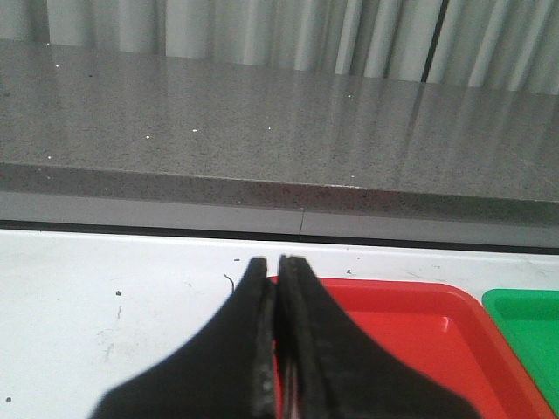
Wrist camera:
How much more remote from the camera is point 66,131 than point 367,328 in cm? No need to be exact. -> 15
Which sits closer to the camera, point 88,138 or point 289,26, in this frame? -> point 88,138
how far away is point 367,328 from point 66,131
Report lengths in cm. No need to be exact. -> 49
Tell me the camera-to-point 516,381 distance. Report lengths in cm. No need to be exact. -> 39
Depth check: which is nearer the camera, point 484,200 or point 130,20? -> point 484,200
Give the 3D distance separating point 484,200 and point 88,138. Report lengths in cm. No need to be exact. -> 56
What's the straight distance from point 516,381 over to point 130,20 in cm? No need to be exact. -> 108
